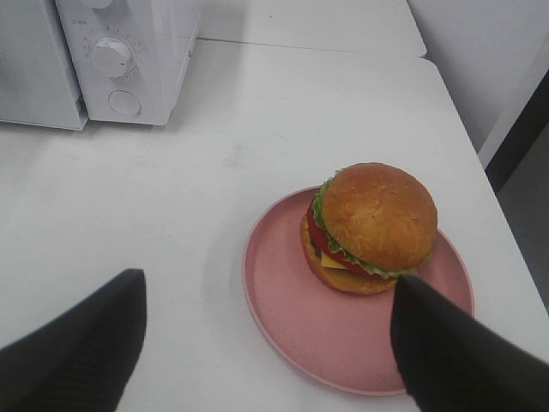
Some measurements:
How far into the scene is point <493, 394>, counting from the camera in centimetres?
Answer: 7.7 cm.
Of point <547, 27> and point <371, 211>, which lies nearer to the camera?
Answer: Point <371, 211>.
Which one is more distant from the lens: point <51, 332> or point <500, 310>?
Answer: Point <500, 310>.
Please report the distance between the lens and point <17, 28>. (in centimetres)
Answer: 43.2 cm.
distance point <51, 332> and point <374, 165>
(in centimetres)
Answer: 31.4 cm.
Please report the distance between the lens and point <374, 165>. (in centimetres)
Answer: 36.4 cm.
